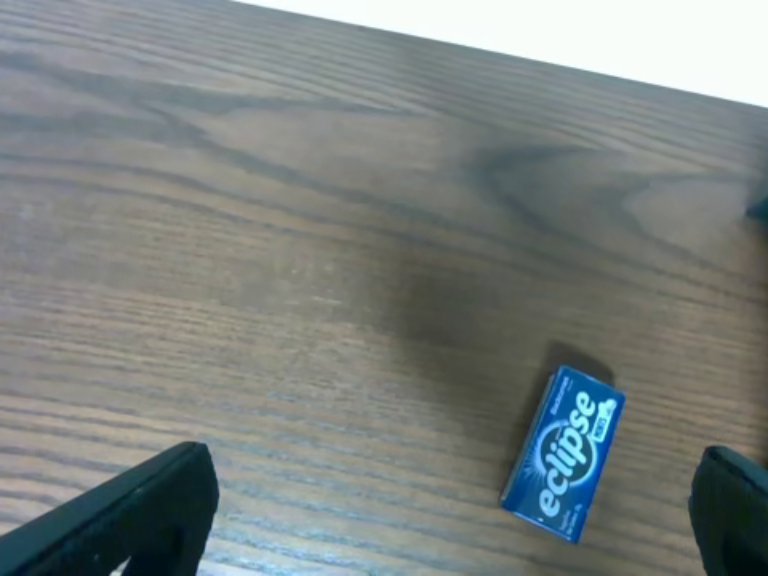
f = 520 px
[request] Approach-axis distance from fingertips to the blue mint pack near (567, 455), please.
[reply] Something like 122 millimeters.
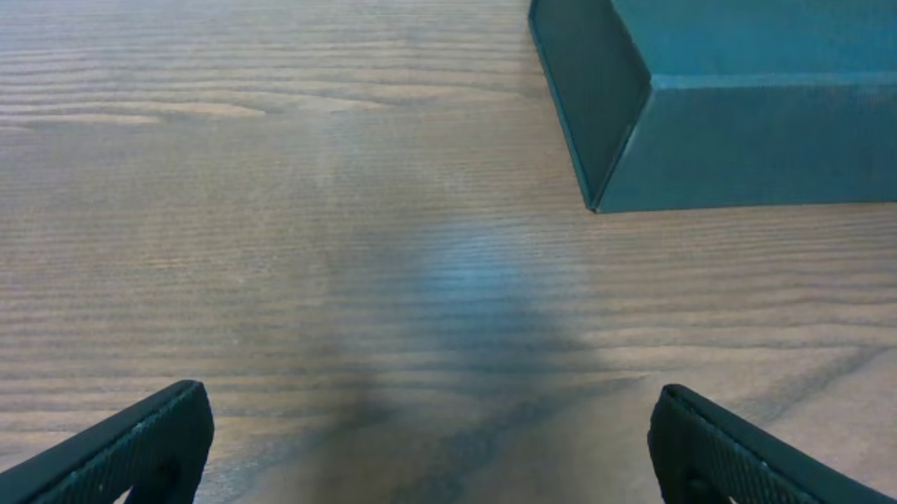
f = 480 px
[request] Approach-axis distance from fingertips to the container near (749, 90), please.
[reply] Something like 124 millimeters.
